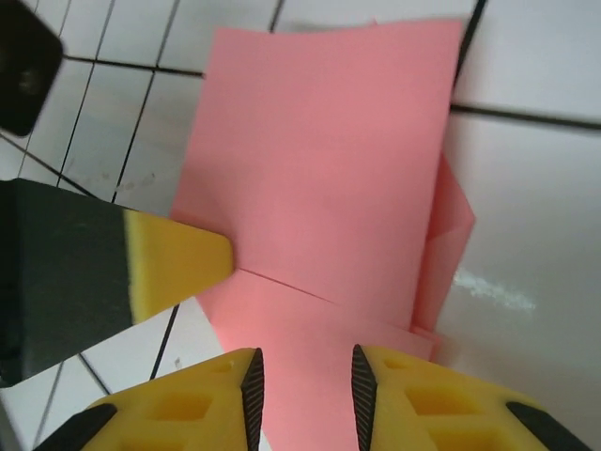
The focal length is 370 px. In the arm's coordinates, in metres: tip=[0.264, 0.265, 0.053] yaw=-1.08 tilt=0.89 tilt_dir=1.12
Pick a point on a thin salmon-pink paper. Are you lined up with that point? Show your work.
Thin salmon-pink paper: at (314, 155)
Spot straight below the gripper: (386, 349)
Gap right in the picture: about -0.016 m
Gap up in the picture: about 0.071 m
Picture right, in the arm's axes = (cos(yaw), sin(yaw)) = (cos(-1.08), sin(-1.08)) = (0.471, -0.882)
Picture up, in the arm's axes = (-sin(yaw), cos(yaw)) = (0.882, 0.471)
Move = gap right * picture right + gap up * picture up = -0.016 * (0.471, -0.882) + 0.071 * (0.882, 0.471) = (0.055, 0.048) m
Goal = tip + move = (0.264, 0.265) + (0.055, 0.048) = (0.319, 0.313) m
Distance to move = sqrt(0.055^2 + 0.048^2) = 0.073 m
Lined up (within 0.02 m)? 0.073 >= 0.02, so no
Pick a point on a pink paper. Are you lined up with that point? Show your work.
Pink paper: at (307, 335)
Spot straight below the gripper: (386, 349)
Gap right in the picture: about -0.024 m
Gap up in the picture: about 0.005 m
Picture right, in the arm's axes = (cos(yaw), sin(yaw)) = (cos(-1.08), sin(-1.08)) = (0.471, -0.882)
Picture up, in the arm's axes = (-sin(yaw), cos(yaw)) = (0.882, 0.471)
Move = gap right * picture right + gap up * picture up = -0.024 * (0.471, -0.882) + 0.005 * (0.882, 0.471) = (-0.007, 0.024) m
Goal = tip + move = (0.264, 0.265) + (-0.007, 0.024) = (0.257, 0.289) m
Distance to move = sqrt((-0.007)^2 + 0.024^2) = 0.025 m
Lined up (within 0.02 m)? 0.025 >= 0.02, so no
